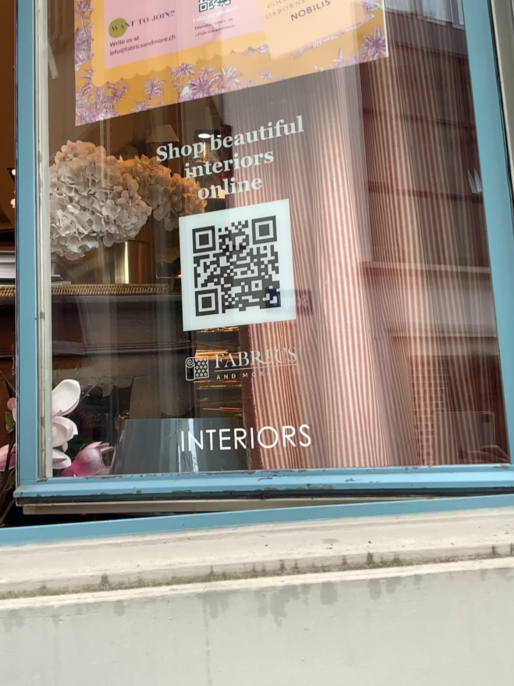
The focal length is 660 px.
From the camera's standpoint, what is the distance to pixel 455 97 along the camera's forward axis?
4.41 feet

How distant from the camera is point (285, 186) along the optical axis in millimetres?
1269

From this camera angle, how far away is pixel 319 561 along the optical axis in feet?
2.30

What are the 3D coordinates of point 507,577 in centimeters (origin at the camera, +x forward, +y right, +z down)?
(70, 27, 25)

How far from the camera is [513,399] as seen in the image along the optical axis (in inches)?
36.3

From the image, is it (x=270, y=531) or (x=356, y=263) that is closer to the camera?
(x=270, y=531)

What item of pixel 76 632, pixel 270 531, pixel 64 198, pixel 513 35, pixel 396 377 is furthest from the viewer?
pixel 64 198

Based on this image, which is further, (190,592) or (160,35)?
(160,35)

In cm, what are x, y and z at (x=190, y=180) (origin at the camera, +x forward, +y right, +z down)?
(121, -12, -30)

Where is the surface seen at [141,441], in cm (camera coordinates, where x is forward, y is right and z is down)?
(119, -21, 18)

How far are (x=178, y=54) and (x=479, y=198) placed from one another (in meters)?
0.64

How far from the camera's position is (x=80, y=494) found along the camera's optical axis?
114 cm

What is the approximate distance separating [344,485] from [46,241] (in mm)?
739

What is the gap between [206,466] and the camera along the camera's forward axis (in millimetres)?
1181

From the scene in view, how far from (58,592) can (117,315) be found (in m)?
0.91

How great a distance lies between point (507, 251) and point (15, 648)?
80cm

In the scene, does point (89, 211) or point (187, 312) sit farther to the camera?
point (89, 211)

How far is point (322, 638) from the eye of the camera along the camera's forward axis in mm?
663

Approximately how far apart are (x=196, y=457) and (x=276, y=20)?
2.59ft

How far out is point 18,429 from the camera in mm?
1190

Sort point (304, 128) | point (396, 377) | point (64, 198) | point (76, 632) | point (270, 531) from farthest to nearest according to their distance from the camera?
point (64, 198), point (304, 128), point (396, 377), point (270, 531), point (76, 632)

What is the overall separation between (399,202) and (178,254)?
42 cm

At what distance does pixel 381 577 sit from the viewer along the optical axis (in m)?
0.68
